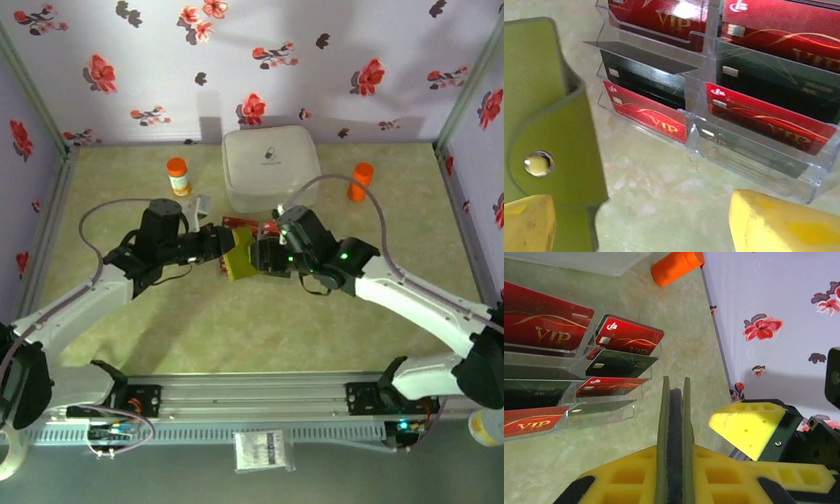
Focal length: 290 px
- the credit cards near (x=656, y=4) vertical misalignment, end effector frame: Up 3.8 cm
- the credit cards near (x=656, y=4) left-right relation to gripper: Right
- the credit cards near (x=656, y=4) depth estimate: 22.4 cm
